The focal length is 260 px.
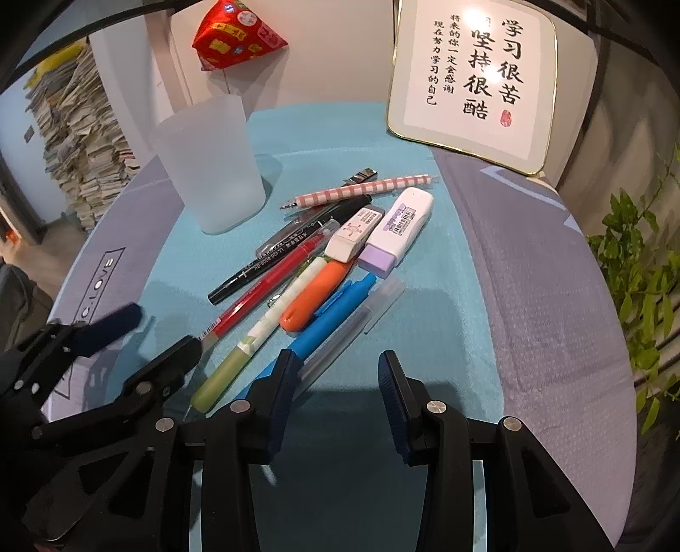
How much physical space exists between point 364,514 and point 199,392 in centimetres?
10.6

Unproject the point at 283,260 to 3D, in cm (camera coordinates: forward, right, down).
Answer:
(16.3, -3.5, -1.9)

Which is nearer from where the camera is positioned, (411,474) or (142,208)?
(411,474)

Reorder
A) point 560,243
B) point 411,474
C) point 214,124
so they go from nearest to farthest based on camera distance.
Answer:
1. point 411,474
2. point 214,124
3. point 560,243

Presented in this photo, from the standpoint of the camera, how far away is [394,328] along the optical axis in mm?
142

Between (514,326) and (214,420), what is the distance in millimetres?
163

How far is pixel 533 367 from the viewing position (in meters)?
0.119

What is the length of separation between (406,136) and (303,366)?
266mm

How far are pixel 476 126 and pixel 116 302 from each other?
1.297ft

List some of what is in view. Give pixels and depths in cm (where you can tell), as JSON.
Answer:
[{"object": "frosted cup", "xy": [213, 164], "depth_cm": 14.9}, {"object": "framed calligraphy plaque", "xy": [471, 81]}, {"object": "green plant", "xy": [638, 272]}]

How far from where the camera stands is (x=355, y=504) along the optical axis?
93mm

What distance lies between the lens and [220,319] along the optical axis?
14.4 cm

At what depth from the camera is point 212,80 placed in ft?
1.449

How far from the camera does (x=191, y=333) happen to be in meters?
0.148

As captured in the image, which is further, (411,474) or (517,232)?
(517,232)

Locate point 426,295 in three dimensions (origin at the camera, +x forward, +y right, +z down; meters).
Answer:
(0.152, 0.053, 0.003)

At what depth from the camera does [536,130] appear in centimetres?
18.6

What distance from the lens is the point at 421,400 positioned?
0.272 feet
